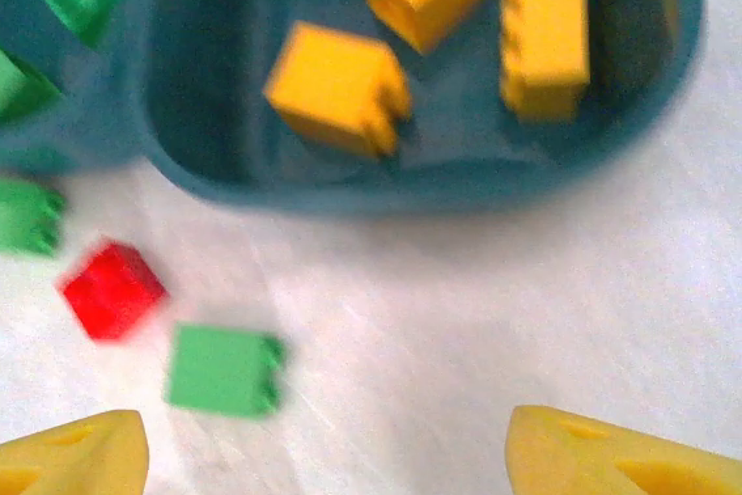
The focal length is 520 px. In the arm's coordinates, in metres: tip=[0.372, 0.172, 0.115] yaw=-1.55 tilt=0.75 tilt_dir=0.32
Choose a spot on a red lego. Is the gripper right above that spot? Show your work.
Red lego: pixel (111, 290)
Where the gripper would land: (398, 404)
Error right in the image: about -0.111 m
Error up in the image: about 0.045 m
Image right, in the arm's axes = (cos(yaw), sin(yaw)) = (cos(-1.55), sin(-1.55)) = (0.021, -1.000)
Image up, in the arm's axes = (-sin(yaw), cos(yaw)) = (1.000, 0.021)
Move = error right * image right + error up * image up = -0.111 * (0.021, -1.000) + 0.045 * (1.000, 0.021) = (0.043, 0.112) m
Target = tip + move = (0.372, 0.172) + (0.043, 0.112) = (0.415, 0.284) m
Length of the move = sqrt(0.043^2 + 0.112^2) = 0.120 m
Lined up (within 0.02 m)? 0.120 >= 0.02, so no
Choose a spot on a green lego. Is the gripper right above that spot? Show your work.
Green lego: pixel (223, 371)
Where the gripper would land: (398, 404)
Error right in the image: about -0.064 m
Error up in the image: about 0.012 m
Image right, in the arm's axes = (cos(yaw), sin(yaw)) = (cos(-1.55), sin(-1.55)) = (0.021, -1.000)
Image up, in the arm's axes = (-sin(yaw), cos(yaw)) = (1.000, 0.021)
Move = error right * image right + error up * image up = -0.064 * (0.021, -1.000) + 0.012 * (1.000, 0.021) = (0.011, 0.064) m
Target = tip + move = (0.372, 0.172) + (0.011, 0.064) = (0.383, 0.236) m
Length of the move = sqrt(0.011^2 + 0.064^2) = 0.065 m
Lined up (within 0.02 m)? 0.065 >= 0.02, so no
